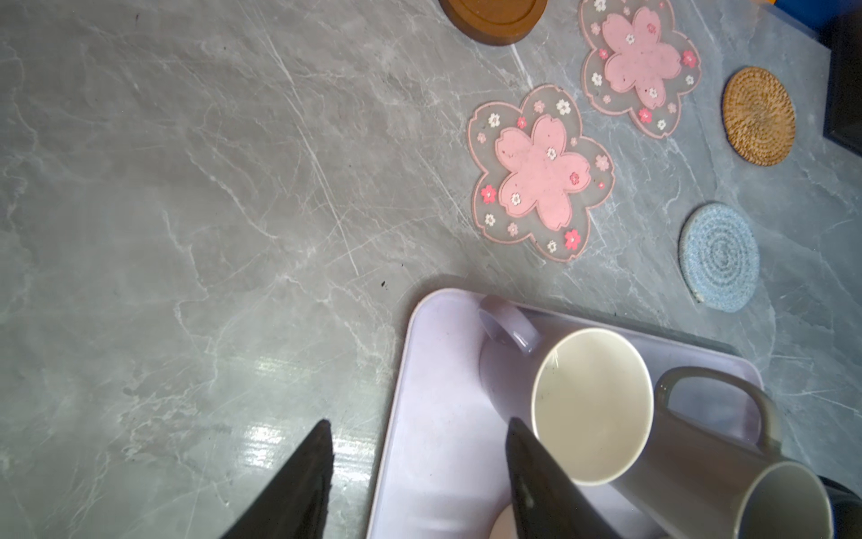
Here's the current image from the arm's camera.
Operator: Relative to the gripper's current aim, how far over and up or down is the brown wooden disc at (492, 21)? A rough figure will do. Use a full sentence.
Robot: Before approaching the brown wooden disc at (492, 21), the arm must first move 3in to the right and 6in up.
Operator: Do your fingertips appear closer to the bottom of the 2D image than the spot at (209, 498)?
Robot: No.
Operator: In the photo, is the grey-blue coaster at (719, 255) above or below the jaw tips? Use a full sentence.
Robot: The grey-blue coaster at (719, 255) appears above the jaw tips in the photo.
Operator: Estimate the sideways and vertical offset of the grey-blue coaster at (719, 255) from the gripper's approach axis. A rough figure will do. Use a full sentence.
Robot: Aligning the claw with the grey-blue coaster at (719, 255) in gripper coordinates takes 13in to the right and 2in down.
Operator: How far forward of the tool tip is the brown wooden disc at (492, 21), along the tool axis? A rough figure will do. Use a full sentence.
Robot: The approach-axis offset between the TCP and the brown wooden disc at (492, 21) is 11in.
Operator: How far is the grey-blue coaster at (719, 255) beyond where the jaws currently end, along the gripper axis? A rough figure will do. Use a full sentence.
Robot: The axial distance from the jaws to the grey-blue coaster at (719, 255) is 9in.
